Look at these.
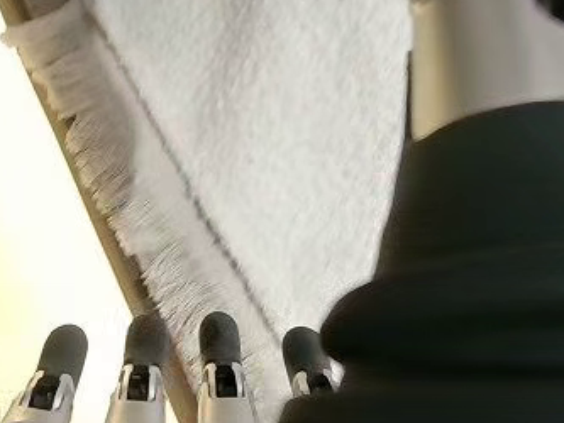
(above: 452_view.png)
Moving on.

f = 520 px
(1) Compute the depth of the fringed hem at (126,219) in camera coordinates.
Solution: 324 millimetres
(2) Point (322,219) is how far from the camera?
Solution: 303 millimetres
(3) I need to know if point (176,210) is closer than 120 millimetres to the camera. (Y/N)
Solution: N
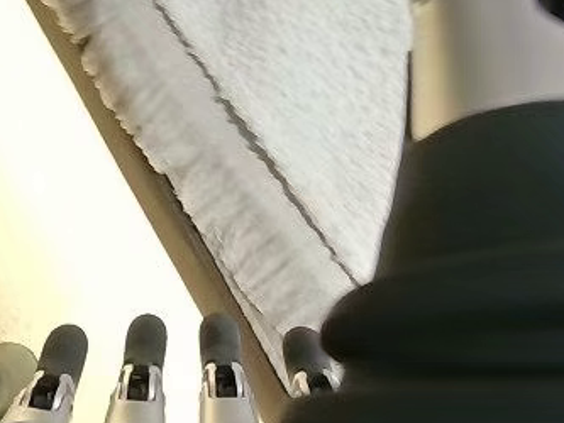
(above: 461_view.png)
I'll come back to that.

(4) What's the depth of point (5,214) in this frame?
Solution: 441 millimetres
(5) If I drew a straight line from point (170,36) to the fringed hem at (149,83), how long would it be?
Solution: 31 millimetres
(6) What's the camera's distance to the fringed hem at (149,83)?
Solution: 310 millimetres
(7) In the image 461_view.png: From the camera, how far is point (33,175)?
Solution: 462 millimetres
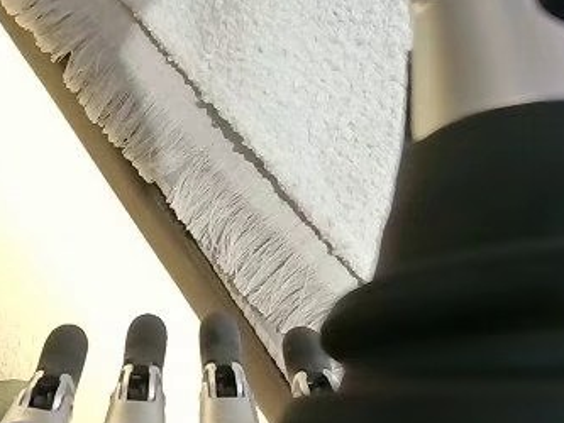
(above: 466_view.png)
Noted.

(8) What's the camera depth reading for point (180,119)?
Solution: 308 millimetres
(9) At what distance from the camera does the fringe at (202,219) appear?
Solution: 315 millimetres
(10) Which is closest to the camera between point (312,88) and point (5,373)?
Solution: Point (312,88)
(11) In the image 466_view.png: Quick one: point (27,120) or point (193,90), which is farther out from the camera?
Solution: Point (27,120)
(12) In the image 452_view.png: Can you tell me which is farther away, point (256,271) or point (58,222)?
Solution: Point (58,222)
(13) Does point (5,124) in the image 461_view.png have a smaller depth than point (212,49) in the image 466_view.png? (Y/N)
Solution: N
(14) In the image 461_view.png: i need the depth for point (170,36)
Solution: 304 millimetres
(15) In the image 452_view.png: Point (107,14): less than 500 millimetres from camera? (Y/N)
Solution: Y
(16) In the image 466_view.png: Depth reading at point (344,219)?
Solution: 302 millimetres
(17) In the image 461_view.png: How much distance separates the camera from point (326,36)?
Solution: 297 millimetres
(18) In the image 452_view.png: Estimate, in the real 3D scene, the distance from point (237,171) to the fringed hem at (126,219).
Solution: 82 millimetres
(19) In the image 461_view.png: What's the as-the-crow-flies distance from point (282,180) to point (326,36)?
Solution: 83 millimetres
